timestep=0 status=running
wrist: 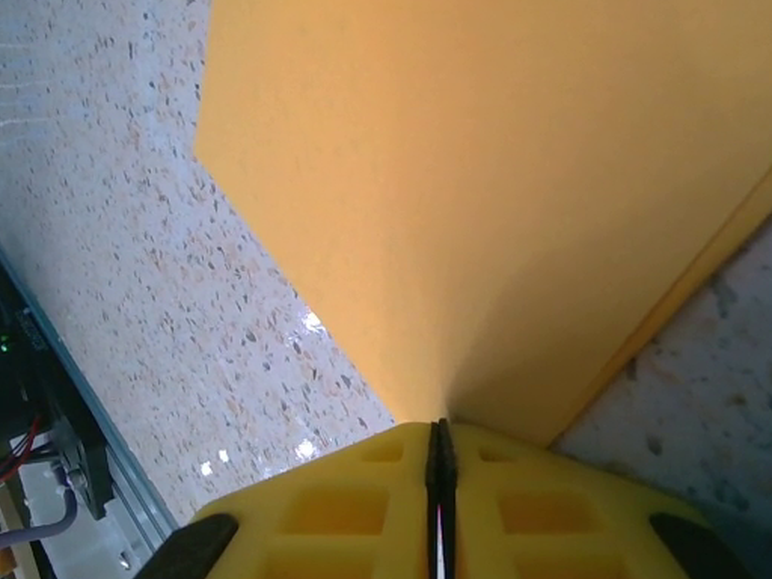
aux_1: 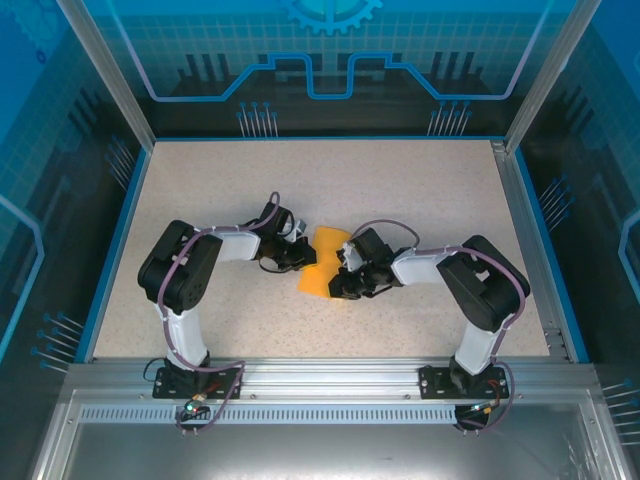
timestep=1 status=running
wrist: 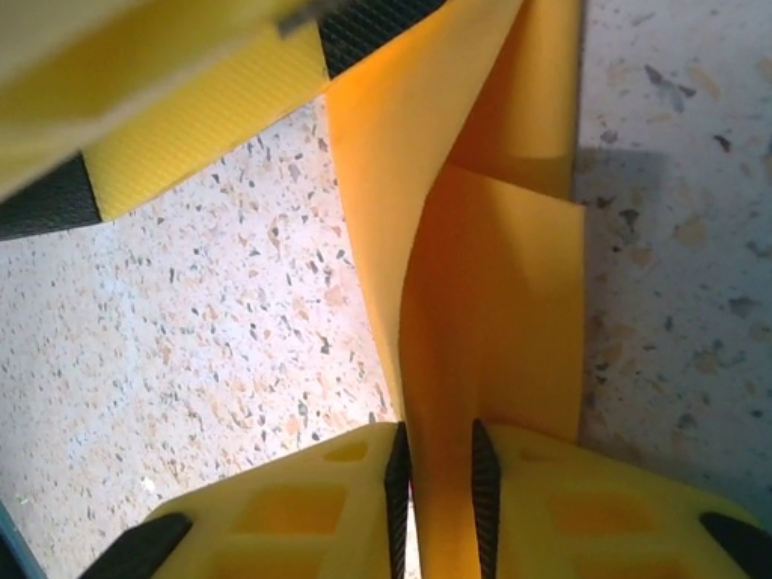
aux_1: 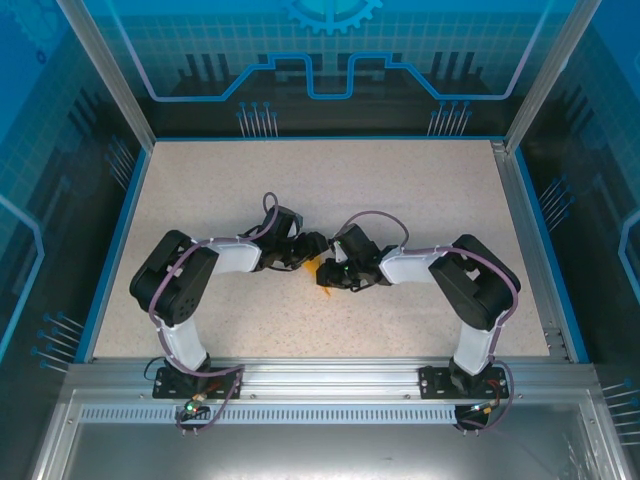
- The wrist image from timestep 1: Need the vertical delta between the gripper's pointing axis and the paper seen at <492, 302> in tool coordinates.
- 0.026 m up.
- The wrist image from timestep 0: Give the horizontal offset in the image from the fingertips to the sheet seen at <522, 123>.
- 0.009 m to the right.
